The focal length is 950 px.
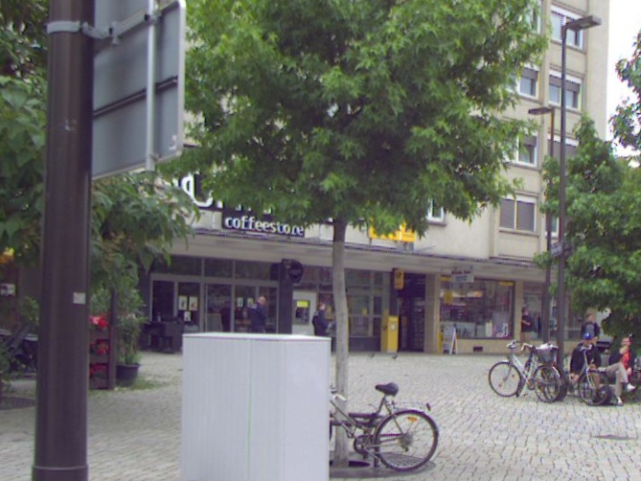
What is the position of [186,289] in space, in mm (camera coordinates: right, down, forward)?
(-5226, 1854, 37030)

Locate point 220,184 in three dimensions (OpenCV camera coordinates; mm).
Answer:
(-1085, -580, 10422)

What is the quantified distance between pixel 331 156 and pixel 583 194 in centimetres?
1183

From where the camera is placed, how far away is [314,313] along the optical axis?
2829 centimetres

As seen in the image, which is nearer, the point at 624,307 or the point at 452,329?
the point at 624,307

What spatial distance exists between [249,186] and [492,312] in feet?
107

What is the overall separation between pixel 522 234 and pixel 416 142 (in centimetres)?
3282

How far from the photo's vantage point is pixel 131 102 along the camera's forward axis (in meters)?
6.71

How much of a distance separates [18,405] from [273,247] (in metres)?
17.3

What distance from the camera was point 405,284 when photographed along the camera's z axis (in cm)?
3886

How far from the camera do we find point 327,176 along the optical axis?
8.60m

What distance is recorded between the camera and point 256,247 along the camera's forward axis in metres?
30.7

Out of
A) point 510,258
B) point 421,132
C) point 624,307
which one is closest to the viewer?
point 421,132

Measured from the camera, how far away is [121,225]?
12711 mm

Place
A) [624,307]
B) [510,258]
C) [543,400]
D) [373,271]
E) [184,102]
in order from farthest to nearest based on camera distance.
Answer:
[510,258] > [373,271] > [624,307] > [543,400] > [184,102]

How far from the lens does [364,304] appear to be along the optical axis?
1529 inches

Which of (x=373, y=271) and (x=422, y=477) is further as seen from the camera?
(x=373, y=271)

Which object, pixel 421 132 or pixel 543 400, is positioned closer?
pixel 421 132

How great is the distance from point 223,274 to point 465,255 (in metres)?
9.88

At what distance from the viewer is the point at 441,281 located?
3749 cm

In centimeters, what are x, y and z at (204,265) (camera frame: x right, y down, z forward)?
(-439, 94, 3626)

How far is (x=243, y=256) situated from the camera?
31386 mm

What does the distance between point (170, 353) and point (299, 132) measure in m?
18.5
